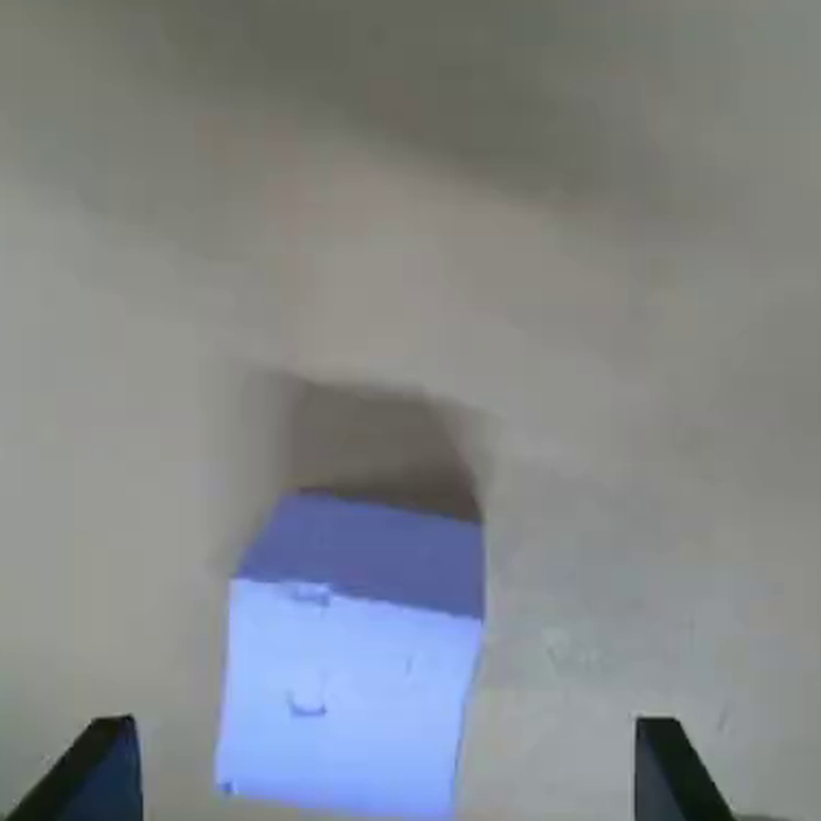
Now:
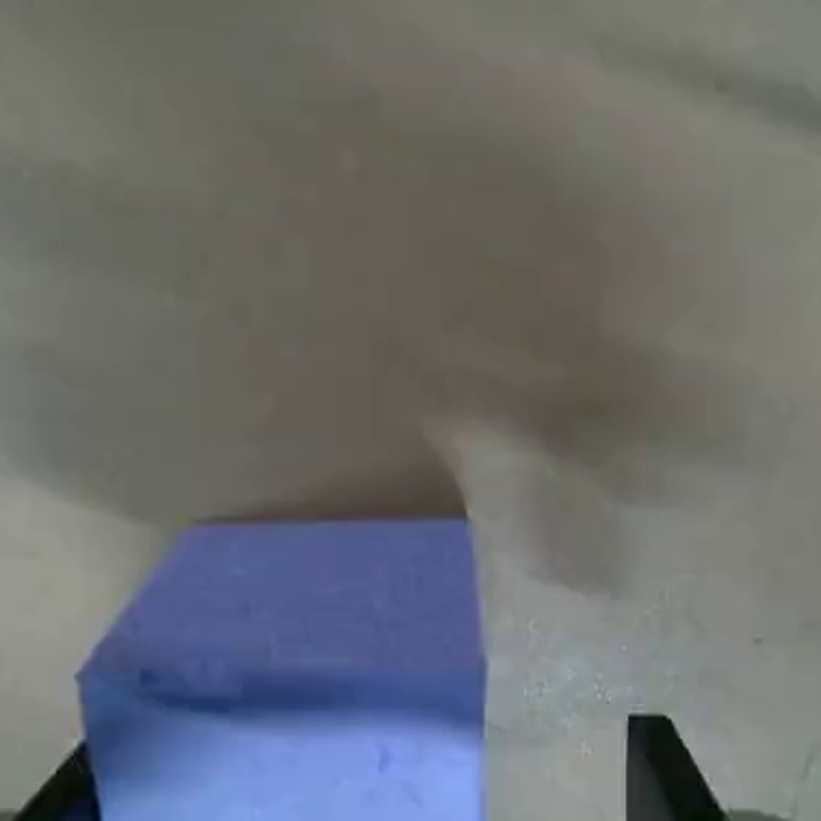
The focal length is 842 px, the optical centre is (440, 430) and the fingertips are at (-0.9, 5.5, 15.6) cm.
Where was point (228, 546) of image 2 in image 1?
[322, 510]
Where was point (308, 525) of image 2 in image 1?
[376, 507]
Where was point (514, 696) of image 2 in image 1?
[502, 648]
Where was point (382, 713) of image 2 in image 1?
[410, 636]
